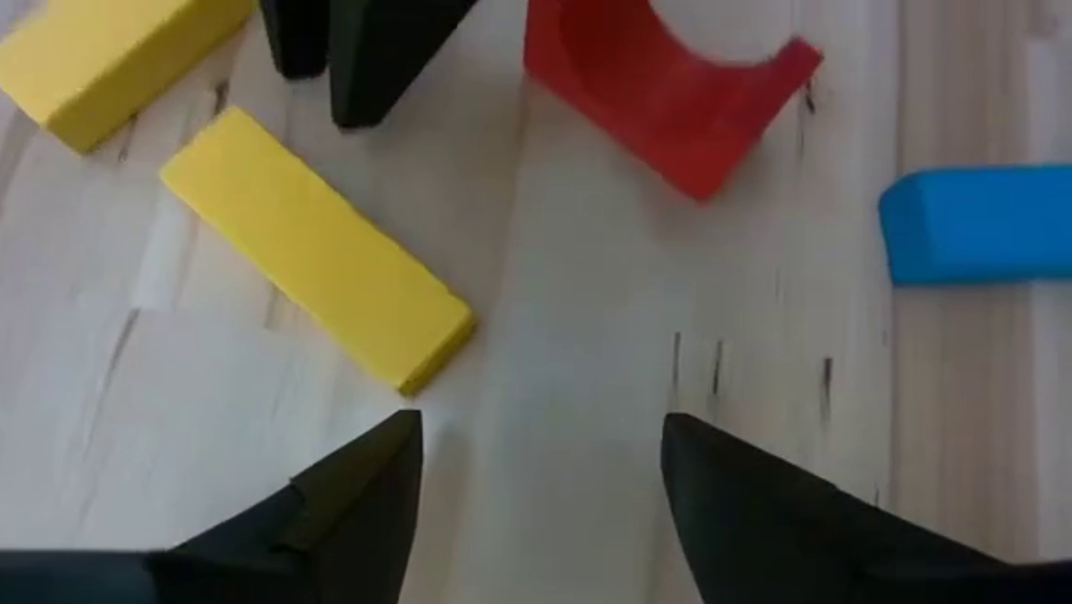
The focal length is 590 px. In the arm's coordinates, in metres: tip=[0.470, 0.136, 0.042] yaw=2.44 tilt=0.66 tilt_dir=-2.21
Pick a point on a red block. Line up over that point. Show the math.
Red block: at (670, 83)
Where the gripper would land: (543, 455)
Gap right in the image: about 0.034 m
Gap up in the image: about 0.087 m
Image right, in the arm's axes = (cos(yaw), sin(yaw)) = (cos(2.44), sin(2.44)) = (-0.764, 0.645)
Image up, in the arm's axes = (-sin(yaw), cos(yaw)) = (-0.645, -0.764)
Move = gap right * image right + gap up * image up = 0.034 * (-0.764, 0.645) + 0.087 * (-0.645, -0.764) = (-0.082, -0.045) m
Target = tip + move = (0.470, 0.136) + (-0.082, -0.045) = (0.388, 0.091) m
Length of the move = sqrt((-0.082)^2 + (-0.045)^2) = 0.094 m
Already lined up (within 0.02 m)? 0.094 >= 0.02, so no
